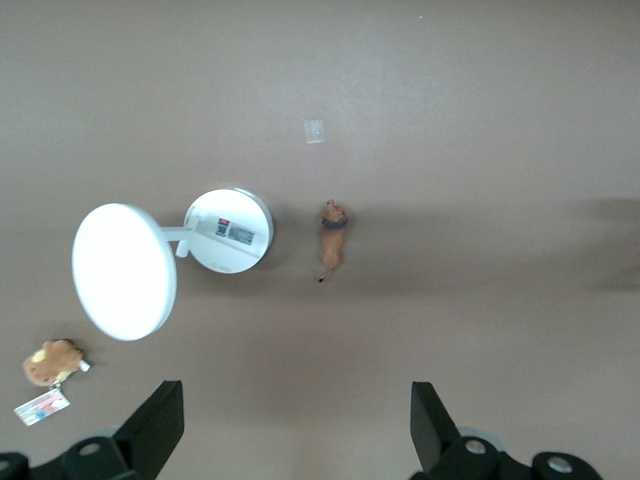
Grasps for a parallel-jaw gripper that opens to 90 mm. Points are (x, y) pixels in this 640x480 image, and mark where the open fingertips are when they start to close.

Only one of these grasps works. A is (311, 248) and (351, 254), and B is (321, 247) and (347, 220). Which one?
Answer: A

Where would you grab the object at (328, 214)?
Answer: [[315, 233], [353, 234]]

